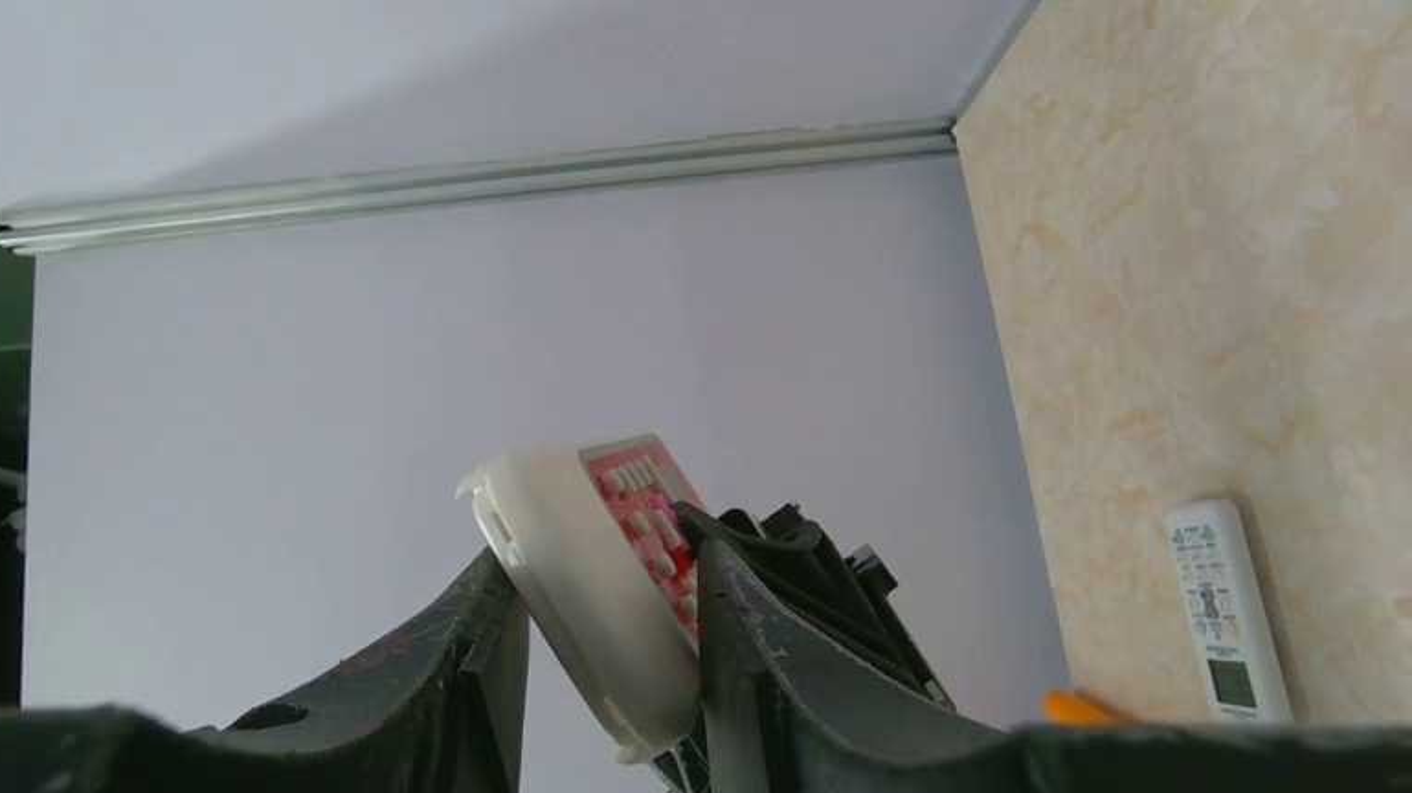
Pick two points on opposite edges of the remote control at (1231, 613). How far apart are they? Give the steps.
Real size ≈ 4.1 cm
Endpoints: (1190, 625), (1261, 606)
Size in pixels = sqrt((1261 - 1190)^2 + (625 - 606)^2) = 73 px
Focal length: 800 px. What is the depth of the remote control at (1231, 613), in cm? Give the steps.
Depth = focal length * real size / size in pixels = 800 * 4.1 / 73 = 44.9 cm
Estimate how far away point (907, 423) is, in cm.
76.4
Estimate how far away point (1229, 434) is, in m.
0.458
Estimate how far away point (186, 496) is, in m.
0.746
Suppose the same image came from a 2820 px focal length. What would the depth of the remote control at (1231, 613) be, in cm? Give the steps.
Depth = focal length * real size / size in pixels = 2820 * 4.1 / 73 = 158.4 cm
